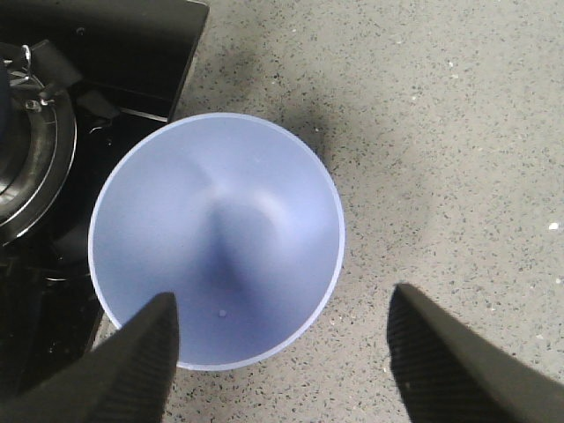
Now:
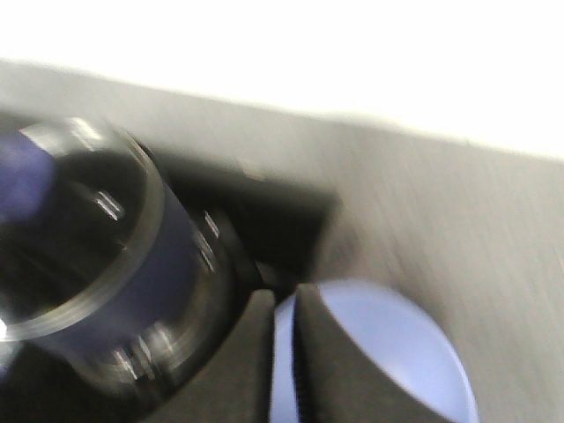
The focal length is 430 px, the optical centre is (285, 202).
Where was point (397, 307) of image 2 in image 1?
[271, 129]
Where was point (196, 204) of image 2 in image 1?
[20, 26]
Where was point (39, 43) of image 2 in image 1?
out of view
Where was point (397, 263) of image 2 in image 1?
[279, 80]
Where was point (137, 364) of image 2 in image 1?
out of view
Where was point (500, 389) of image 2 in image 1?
[384, 202]
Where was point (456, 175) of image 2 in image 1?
out of view
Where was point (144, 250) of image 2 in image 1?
out of view
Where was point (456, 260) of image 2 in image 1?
[344, 71]
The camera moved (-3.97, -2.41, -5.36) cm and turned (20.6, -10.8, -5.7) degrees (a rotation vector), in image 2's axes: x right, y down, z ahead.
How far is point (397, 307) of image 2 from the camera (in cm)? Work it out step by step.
In image 1: (271, 129)
Lens distortion: small
Corrected for the turn = (271, 129) rotated by (-20.6, 10.8, 5.7) degrees = (353, 289)
Disparity in x = 353 - 397 = -44 px
Pixels from centre = 353 - 285 = 68 px
Depth = (focal length * move right - pixels from centre * move ahead) / disparity = (430 * (-3.97) - 68 * (-5.36)) / (-44) = (-1707.1 - (-364.48)) / (-44) = -1342.62 / (-44) = 30.5 cm
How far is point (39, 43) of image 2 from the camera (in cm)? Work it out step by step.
In image 1: out of view, so can't triangulate
Depth by eye ≈ 67.9 cm
